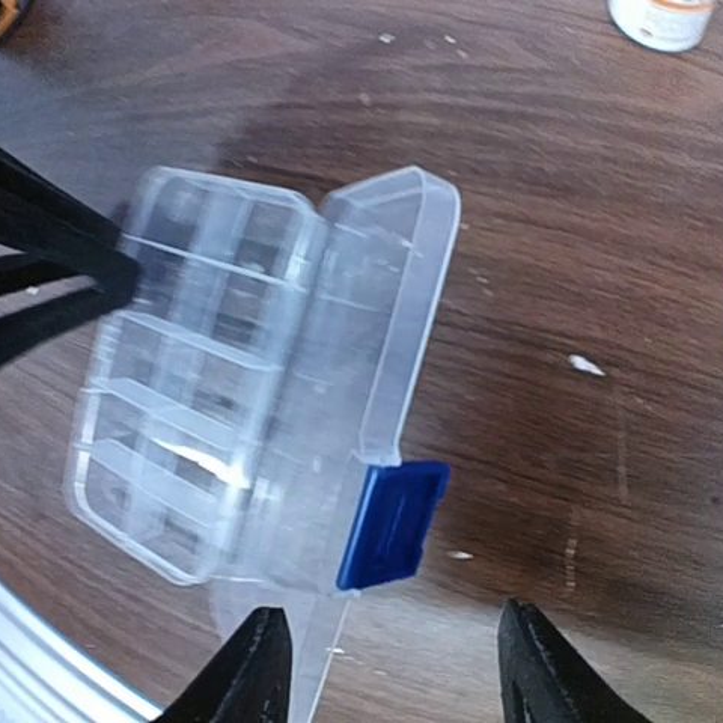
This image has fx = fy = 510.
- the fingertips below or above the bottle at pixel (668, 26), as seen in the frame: Below.
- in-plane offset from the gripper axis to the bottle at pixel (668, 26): Right: 3.2 inches and up: 5.2 inches.
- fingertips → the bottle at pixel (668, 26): 6.9 inches.
